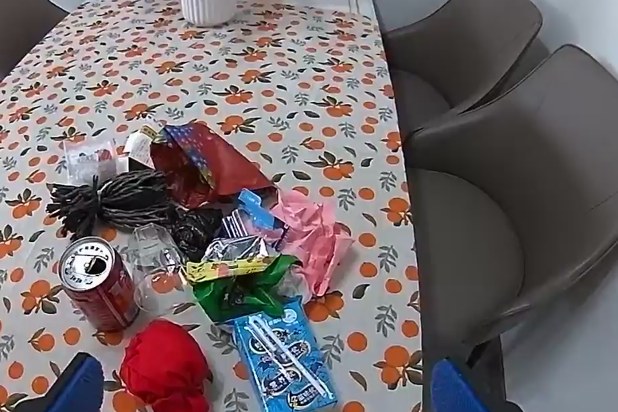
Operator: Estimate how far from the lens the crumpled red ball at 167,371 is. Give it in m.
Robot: That's 0.329 metres.
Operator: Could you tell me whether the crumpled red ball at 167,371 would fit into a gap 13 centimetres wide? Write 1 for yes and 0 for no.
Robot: 1
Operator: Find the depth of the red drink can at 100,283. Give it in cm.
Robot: Depth: 34.4 centimetres.
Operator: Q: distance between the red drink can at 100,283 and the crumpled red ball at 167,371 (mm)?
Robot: Just about 97 millimetres.
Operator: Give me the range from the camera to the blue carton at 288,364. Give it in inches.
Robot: 14.0 inches.
